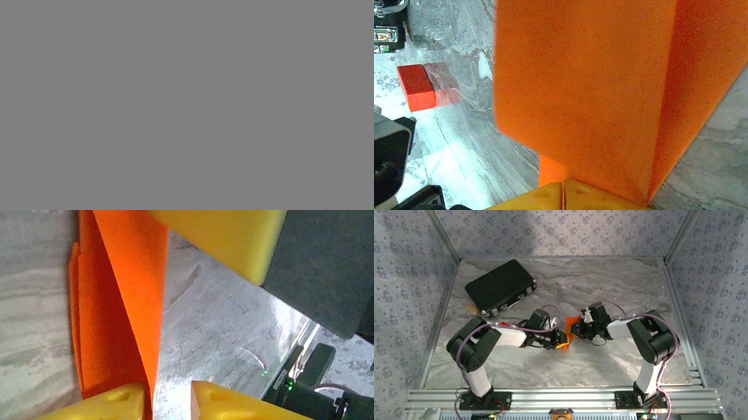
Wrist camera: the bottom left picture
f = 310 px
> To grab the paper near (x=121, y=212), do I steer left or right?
left
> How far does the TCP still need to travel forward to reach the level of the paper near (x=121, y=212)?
15 mm
